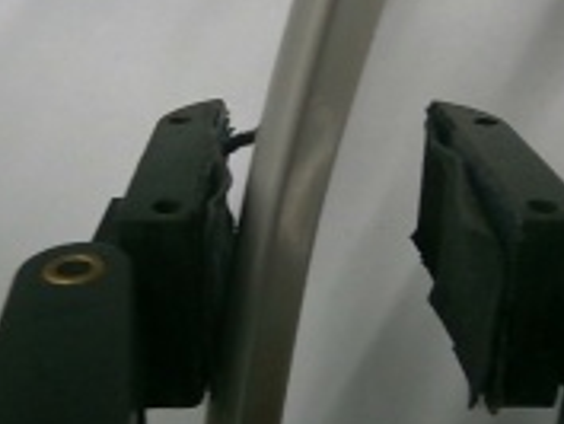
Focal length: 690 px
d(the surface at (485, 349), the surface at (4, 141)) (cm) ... 15.3
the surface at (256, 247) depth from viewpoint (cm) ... 9.4
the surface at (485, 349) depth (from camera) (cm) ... 8.3
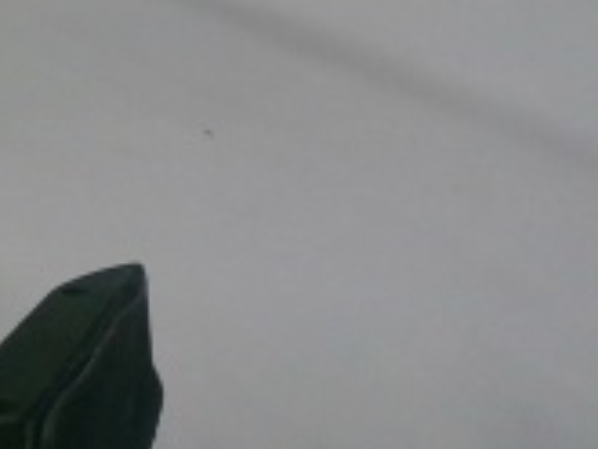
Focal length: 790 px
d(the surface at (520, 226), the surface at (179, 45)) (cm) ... 14.0
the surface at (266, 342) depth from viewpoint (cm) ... 19.3
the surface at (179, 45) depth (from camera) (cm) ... 28.6
